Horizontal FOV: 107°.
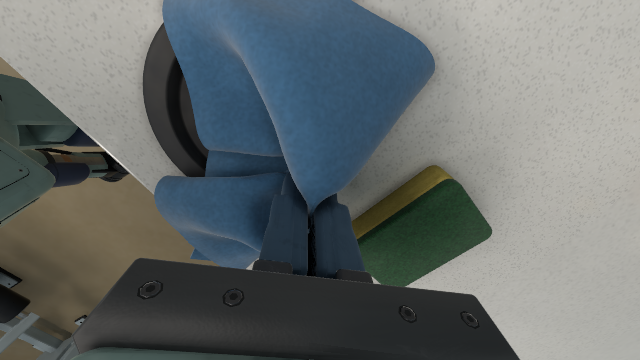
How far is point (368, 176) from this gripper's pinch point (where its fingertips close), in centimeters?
6.1

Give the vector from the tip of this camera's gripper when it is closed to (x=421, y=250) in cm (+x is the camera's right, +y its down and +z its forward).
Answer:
(8.6, 4.5, 3.2)

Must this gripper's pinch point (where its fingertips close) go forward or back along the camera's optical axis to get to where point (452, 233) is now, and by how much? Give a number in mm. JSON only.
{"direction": "forward", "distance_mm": 25}

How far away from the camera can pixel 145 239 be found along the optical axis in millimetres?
1332

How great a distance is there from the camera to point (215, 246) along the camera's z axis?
177 mm

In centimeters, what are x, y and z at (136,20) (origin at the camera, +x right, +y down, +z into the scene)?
(-10.5, -9.2, 13.8)

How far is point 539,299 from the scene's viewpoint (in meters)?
0.269

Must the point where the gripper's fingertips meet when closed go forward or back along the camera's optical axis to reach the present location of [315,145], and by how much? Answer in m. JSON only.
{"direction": "back", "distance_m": 0.049}

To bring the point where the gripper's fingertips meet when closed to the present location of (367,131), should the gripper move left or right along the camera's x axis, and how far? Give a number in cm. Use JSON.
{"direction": "right", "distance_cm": 3.2}

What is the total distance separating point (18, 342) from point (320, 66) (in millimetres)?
2896

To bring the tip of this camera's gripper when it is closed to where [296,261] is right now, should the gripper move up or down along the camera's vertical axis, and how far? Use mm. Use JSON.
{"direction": "down", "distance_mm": 19}

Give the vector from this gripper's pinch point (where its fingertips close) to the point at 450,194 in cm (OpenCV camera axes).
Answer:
(9.7, 0.1, 1.0)

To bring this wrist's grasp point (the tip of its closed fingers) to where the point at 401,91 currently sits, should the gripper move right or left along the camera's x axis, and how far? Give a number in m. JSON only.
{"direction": "right", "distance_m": 0.050}

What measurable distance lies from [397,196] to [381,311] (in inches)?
5.35

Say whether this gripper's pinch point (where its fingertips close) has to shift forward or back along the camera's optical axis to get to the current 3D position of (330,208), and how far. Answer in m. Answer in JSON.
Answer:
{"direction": "back", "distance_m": 0.037}

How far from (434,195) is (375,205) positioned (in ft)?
0.160

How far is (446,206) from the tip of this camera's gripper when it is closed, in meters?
0.098

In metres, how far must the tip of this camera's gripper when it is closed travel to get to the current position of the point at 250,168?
0.040

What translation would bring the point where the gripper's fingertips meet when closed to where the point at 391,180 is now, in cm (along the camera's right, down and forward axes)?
(6.6, -0.8, 4.0)

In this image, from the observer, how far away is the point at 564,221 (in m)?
0.219
